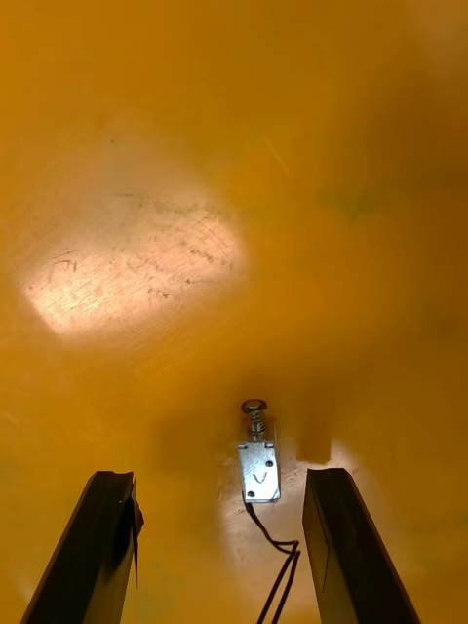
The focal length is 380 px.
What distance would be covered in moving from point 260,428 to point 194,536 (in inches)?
2.07

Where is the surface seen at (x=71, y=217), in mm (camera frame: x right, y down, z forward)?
(-41, -23, 103)

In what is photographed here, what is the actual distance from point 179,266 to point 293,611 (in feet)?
0.405

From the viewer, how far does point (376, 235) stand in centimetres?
9.6

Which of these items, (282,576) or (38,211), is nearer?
(38,211)

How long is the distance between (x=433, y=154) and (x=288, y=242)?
40 millimetres

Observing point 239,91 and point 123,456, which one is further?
point 123,456

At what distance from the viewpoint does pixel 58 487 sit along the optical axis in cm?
12.5

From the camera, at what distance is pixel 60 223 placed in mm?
103

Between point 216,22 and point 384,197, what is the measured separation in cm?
5.7

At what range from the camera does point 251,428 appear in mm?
104

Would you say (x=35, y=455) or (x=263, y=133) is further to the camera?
(x=35, y=455)

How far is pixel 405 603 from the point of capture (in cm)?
6.5

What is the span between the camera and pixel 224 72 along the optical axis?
0.296 ft

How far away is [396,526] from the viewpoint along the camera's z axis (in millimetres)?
116

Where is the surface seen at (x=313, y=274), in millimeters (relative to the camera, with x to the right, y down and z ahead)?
(23, -7, 100)

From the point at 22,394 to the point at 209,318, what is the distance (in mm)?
64

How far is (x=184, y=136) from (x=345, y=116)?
0.128 ft

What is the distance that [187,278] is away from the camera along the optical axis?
0.340 ft

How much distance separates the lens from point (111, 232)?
0.337 feet

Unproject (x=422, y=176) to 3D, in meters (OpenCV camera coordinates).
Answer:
(0.048, -0.030, 0.091)
